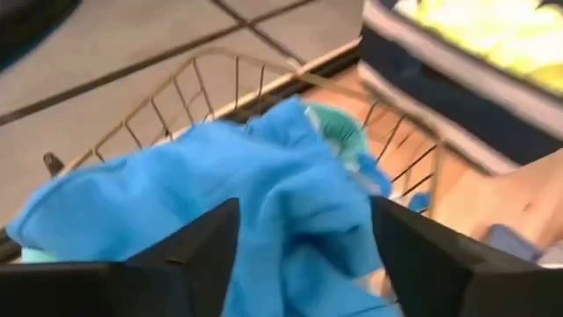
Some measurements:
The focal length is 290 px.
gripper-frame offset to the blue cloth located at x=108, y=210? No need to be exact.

You'd move 11 cm to the left, 2 cm down and 4 cm forward.

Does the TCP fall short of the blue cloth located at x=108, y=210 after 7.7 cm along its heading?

No.

